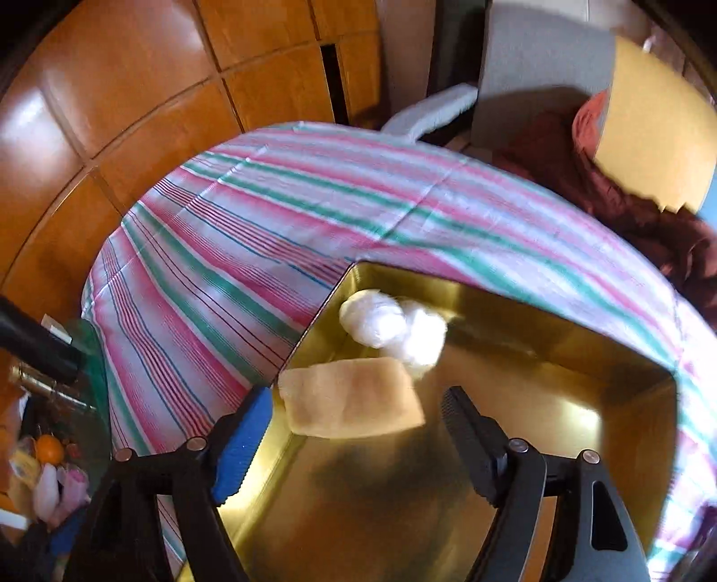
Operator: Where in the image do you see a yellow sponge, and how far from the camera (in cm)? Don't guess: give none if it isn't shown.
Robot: <350, 401>, 13.1cm
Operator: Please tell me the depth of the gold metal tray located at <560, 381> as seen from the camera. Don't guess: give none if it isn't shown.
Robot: 16.1cm.
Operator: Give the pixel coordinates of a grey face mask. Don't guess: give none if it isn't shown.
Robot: none
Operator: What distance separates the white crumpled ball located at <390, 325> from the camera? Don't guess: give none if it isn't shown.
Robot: 16.1cm.
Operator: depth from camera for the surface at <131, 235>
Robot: 36.5cm.
